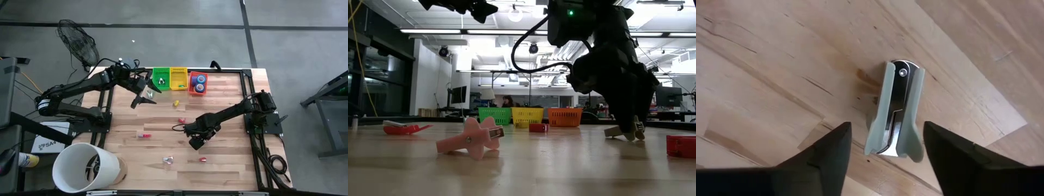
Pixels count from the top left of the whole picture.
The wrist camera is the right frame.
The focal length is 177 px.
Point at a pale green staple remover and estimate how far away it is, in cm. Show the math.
Pixel: (892, 109)
Edges: (893, 156), (902, 60)
Size in pixels = sqrt((902 - 893)^2 + (156 - 60)^2) = 96 px
Physical size ≈ 5.4 cm
Depth = focal length * physical size / size in pixels = 177 * 5.4 / 96 = 10.0 cm
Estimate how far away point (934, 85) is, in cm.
10.7
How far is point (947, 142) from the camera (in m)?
0.078
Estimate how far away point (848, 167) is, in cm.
15.3
